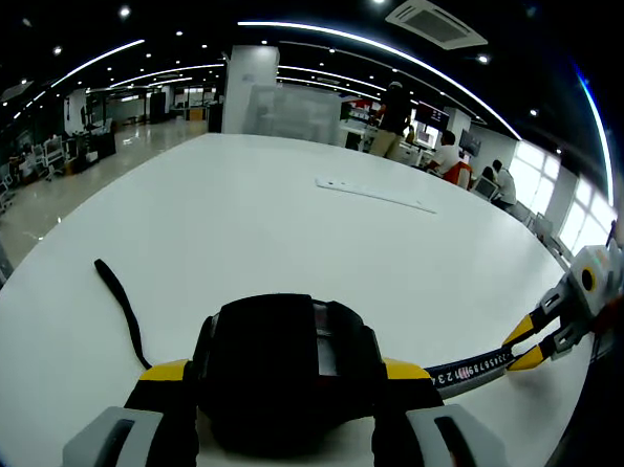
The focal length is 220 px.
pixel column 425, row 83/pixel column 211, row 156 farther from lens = pixel column 425, row 83
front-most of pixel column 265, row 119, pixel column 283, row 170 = pixel column 283, row 170
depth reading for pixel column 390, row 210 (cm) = 37
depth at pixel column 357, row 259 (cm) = 24
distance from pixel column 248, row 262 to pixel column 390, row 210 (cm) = 26
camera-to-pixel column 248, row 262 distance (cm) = 21
